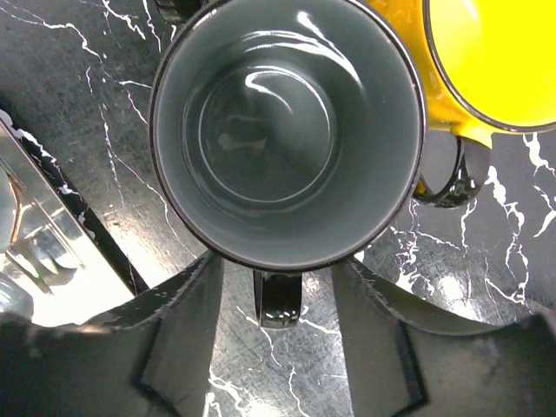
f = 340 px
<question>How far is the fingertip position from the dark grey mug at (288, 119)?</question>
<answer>The straight-line distance between the gripper tips and the dark grey mug at (288, 119) is 5.8 cm.</answer>
